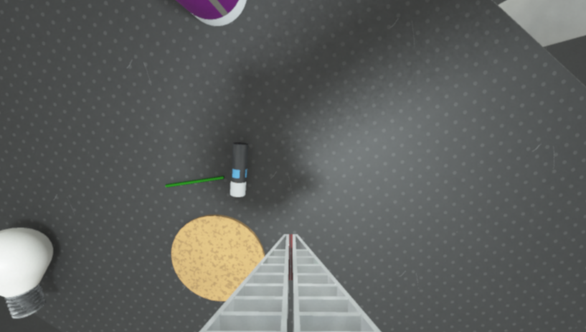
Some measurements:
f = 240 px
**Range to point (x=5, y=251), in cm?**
Maybe 22.2 centimetres.

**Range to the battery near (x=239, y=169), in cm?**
Maybe 22.3 centimetres.

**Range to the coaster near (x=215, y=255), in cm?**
Maybe 25.6 centimetres.

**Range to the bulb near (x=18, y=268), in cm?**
Maybe 22.6 centimetres.

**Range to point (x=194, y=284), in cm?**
Maybe 26.5 centimetres.

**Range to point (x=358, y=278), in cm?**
Maybe 25.6 centimetres.

